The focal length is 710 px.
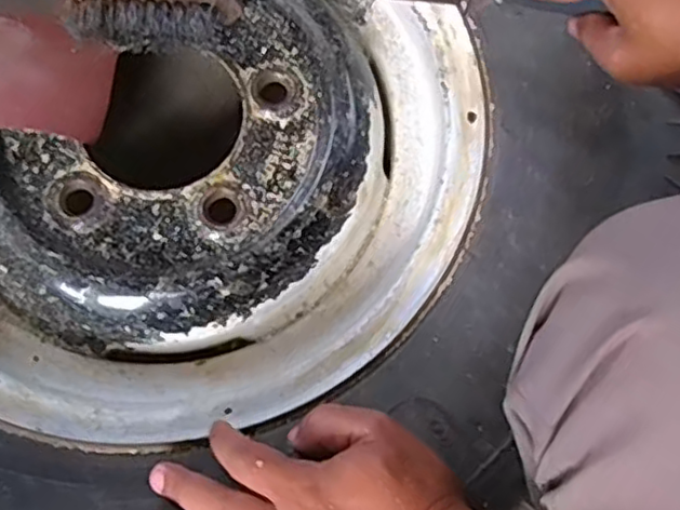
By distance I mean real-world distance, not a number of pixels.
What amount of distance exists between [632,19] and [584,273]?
5.99 inches

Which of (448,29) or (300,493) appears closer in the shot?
(300,493)

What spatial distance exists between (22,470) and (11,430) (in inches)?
1.05

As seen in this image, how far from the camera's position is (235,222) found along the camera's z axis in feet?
1.550

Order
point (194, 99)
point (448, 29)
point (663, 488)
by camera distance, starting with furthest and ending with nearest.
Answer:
1. point (194, 99)
2. point (448, 29)
3. point (663, 488)

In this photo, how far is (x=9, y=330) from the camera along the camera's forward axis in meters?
0.460

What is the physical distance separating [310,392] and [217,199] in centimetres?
14.6

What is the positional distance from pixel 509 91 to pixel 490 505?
26.0 centimetres

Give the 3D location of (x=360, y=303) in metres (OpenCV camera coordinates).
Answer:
(0.013, 0.032, 0.473)

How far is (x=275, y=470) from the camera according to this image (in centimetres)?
35.8

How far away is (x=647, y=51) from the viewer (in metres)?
0.339

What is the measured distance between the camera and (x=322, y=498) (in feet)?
1.129

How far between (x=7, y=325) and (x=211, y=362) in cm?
13.9

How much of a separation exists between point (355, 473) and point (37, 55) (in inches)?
13.40

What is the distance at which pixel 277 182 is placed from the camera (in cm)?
48.5

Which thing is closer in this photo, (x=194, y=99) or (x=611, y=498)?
(x=611, y=498)

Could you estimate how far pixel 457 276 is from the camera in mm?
450

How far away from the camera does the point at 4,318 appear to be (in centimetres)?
46.4

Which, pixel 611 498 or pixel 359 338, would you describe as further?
pixel 359 338

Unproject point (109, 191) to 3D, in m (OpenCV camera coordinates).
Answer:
(-0.156, -0.043, 0.468)

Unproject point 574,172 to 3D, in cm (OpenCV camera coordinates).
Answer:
(14.4, -5.2, 44.6)

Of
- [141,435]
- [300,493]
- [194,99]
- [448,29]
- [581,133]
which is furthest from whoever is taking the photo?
[194,99]

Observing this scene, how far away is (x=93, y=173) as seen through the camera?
1.537 ft
